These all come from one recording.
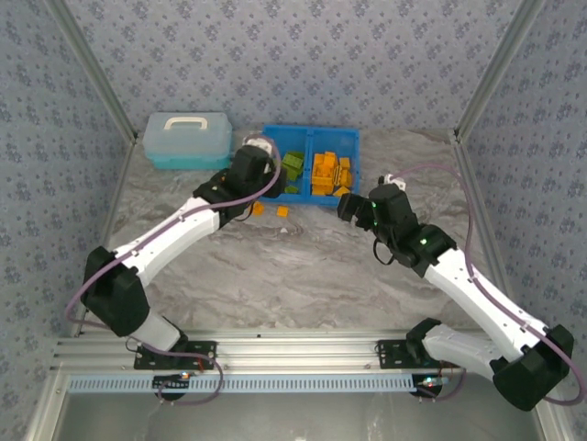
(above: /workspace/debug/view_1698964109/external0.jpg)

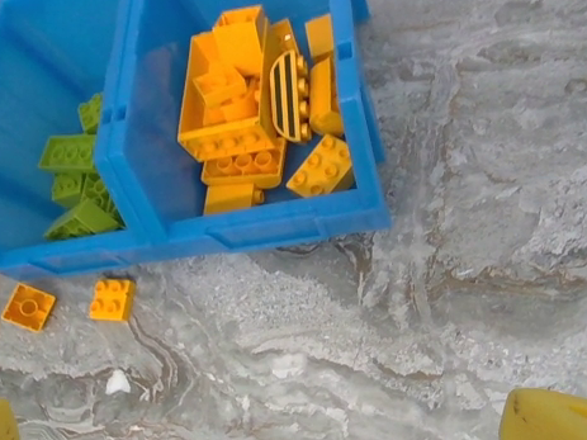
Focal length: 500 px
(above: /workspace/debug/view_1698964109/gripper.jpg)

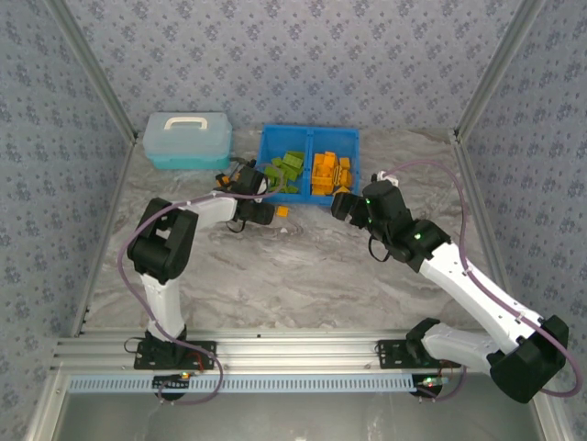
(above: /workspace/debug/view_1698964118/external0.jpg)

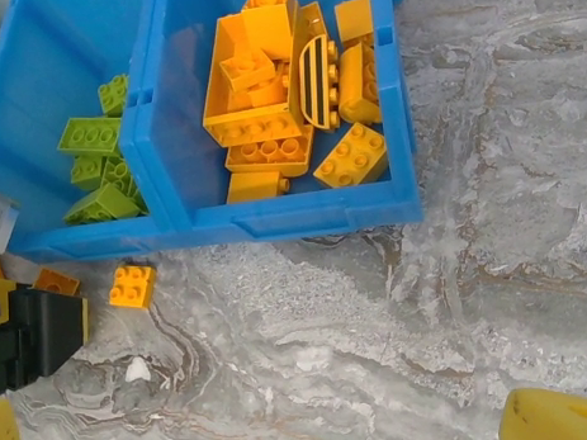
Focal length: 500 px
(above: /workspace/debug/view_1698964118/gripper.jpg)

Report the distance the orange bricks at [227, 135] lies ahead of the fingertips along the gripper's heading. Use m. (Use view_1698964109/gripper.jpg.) Approx. 0.27 metres
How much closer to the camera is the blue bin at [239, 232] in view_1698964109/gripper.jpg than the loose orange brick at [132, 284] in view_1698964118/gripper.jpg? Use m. 0.06 metres
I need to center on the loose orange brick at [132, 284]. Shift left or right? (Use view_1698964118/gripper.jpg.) Left
